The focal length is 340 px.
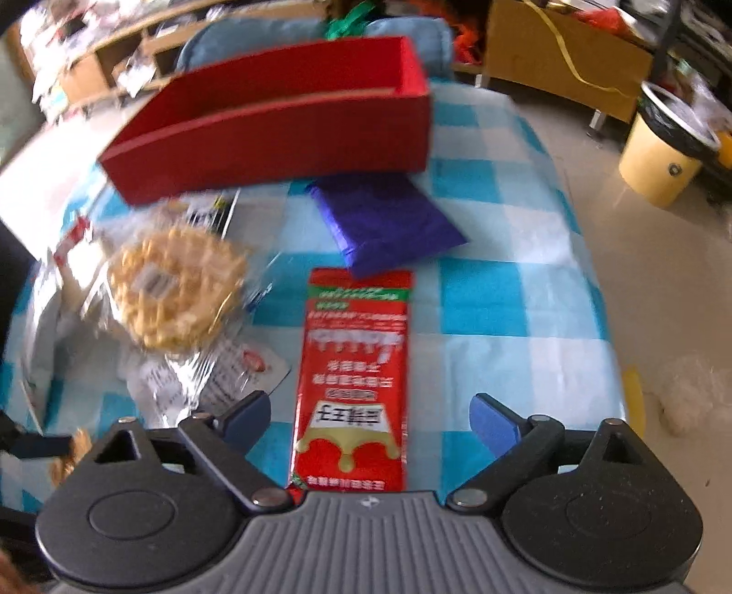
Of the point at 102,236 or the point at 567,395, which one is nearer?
the point at 567,395

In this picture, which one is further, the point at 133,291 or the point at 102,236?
the point at 102,236

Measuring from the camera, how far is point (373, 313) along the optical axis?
0.621 ft

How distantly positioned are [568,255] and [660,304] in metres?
0.546

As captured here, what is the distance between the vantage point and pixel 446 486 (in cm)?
15.4

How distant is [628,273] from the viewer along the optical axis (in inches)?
21.64

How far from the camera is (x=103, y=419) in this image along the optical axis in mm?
170

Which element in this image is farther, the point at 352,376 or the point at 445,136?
the point at 445,136

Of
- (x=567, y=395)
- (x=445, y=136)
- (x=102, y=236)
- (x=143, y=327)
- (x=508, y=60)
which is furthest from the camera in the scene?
(x=508, y=60)

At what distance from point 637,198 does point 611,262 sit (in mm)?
313

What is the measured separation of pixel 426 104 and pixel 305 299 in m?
0.155

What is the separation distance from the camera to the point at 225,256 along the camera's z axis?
0.569ft

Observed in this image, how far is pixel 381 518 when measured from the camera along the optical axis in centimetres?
5.1

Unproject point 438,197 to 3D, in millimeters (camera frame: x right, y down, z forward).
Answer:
(52, -91, 243)

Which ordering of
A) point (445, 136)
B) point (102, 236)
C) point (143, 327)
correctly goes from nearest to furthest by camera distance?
point (143, 327)
point (102, 236)
point (445, 136)

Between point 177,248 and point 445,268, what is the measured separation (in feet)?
0.541

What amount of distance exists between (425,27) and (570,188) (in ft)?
1.708

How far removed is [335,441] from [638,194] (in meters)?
0.981

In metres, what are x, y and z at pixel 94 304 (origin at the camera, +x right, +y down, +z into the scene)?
(-0.168, -0.008, 0.158)

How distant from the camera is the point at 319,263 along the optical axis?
0.217 metres

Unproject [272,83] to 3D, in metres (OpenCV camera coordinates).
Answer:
(-0.114, -0.274, 0.318)

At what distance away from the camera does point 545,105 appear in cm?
84.3

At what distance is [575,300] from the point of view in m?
0.201
